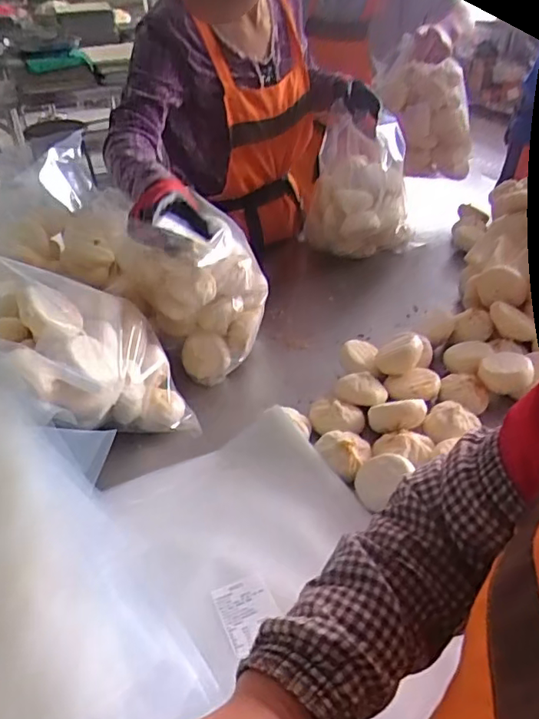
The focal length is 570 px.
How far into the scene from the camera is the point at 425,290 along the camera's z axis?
1.21 meters

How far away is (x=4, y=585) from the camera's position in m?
0.47

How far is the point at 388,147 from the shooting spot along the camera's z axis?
1092mm

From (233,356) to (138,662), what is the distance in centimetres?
57.7

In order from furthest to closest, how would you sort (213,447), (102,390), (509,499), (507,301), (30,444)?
(507,301), (213,447), (102,390), (30,444), (509,499)

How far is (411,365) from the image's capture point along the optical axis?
896 millimetres

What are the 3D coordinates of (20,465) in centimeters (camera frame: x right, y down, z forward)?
(-24.7, 10.5, 56.7)

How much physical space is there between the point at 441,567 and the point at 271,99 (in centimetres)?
104.3

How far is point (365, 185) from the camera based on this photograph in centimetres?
115.6

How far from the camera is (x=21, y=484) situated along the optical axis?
548 millimetres

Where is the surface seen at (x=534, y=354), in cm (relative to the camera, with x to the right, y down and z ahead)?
(42.1, -0.8, 91.3)

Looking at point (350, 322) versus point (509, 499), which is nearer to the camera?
point (509, 499)

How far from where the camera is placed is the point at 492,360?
0.89 m

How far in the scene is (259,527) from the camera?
29.02 inches

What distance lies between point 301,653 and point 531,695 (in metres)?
0.14

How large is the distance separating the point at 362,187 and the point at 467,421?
1.860 ft

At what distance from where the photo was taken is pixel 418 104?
145.0 centimetres

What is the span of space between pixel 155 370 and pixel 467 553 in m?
0.58

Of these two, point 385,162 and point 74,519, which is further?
point 385,162

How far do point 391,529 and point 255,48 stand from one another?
1056 millimetres

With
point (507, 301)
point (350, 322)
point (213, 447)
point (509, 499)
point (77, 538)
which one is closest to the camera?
point (509, 499)

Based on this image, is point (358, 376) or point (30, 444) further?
point (358, 376)

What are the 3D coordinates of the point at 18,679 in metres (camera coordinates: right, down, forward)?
(-0.176, 0.225, 0.403)
